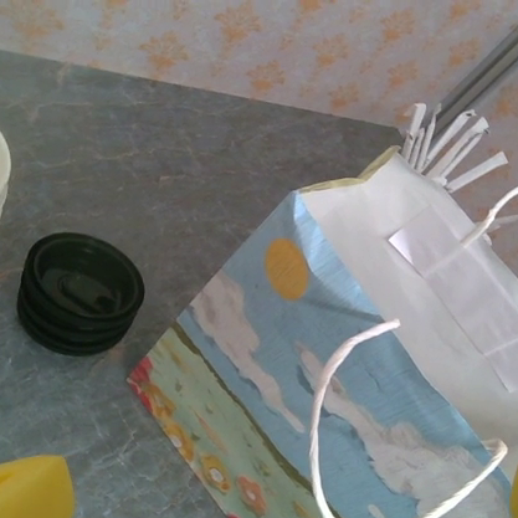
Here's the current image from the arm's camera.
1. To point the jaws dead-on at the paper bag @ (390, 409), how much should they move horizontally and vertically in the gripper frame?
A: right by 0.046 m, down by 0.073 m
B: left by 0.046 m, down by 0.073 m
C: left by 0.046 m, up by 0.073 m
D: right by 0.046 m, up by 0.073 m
A
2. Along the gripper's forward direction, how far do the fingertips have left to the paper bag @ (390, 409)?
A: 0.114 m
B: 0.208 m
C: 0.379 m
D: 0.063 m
A
